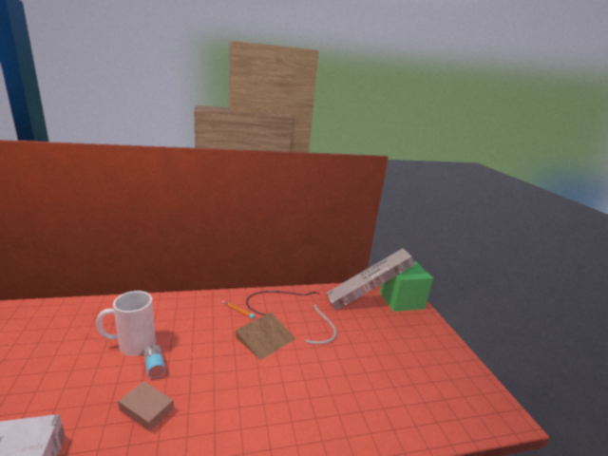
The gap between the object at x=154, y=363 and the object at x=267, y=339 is 161 millimetres.
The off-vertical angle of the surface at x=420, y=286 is 0°.
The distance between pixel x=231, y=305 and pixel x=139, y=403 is 336 millimetres.
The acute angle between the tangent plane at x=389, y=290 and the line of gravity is 0°.
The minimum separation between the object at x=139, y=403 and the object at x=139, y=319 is 98 millimetres.
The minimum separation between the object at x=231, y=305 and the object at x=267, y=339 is 28 millimetres.
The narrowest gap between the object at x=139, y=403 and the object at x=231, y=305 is 286 millimetres.
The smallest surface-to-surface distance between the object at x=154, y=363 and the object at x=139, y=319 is 17 millimetres.
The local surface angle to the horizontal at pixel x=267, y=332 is 15°.
